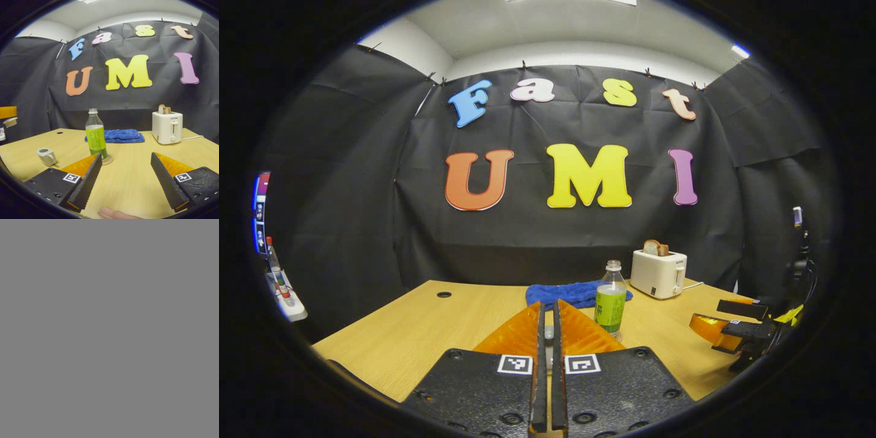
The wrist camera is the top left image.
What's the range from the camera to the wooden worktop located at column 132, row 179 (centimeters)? around 19.9 cm
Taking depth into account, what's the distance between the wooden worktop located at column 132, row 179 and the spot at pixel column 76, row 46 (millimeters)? around 1501 mm
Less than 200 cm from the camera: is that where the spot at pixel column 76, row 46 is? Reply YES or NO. YES
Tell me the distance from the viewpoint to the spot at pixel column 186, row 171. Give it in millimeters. around 59 mm
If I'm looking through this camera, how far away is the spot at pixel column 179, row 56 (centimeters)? around 50.9 cm
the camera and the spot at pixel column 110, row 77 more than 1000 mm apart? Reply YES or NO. NO
